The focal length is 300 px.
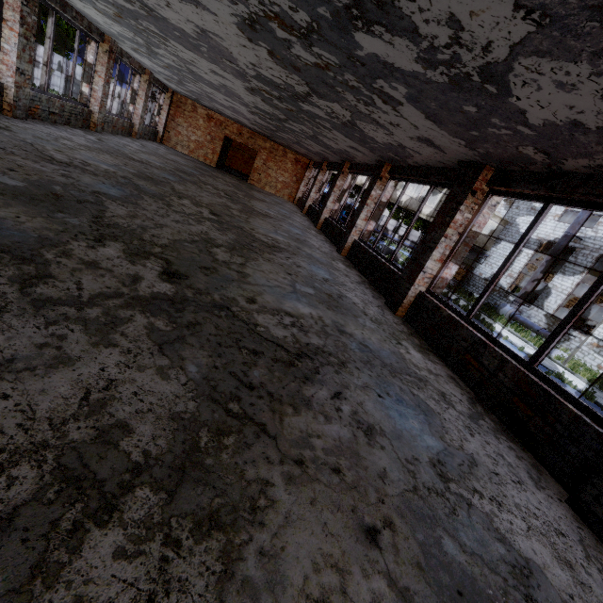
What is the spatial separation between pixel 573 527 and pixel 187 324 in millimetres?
3894

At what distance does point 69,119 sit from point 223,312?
11624mm

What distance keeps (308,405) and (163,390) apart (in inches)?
45.8

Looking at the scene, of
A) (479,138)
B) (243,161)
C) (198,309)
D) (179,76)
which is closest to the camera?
(198,309)

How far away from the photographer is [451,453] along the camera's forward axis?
2.84 metres

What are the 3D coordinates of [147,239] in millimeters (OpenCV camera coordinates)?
(-2203, -883, 4312)

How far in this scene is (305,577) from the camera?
144 centimetres

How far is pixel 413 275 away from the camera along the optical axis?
247 inches

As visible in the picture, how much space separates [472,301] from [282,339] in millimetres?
26609

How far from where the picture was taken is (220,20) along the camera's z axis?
4.64 meters

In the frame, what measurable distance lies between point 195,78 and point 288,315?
441 inches

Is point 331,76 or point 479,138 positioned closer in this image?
point 479,138

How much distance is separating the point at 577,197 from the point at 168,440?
5.40 metres

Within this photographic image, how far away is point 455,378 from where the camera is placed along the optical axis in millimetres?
4629

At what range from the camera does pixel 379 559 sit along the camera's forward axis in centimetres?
167

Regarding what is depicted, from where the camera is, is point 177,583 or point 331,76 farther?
point 331,76

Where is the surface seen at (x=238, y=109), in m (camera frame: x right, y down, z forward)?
(-2.80, -8.56, 13.46)

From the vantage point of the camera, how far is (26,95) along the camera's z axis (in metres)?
7.86

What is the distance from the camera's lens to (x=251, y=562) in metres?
1.40

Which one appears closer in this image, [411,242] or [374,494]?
[374,494]

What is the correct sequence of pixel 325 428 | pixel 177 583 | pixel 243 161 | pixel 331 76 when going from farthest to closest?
pixel 243 161
pixel 331 76
pixel 325 428
pixel 177 583

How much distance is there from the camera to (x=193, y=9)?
4727 millimetres

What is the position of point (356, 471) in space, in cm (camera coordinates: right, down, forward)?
(39, 122, 215)
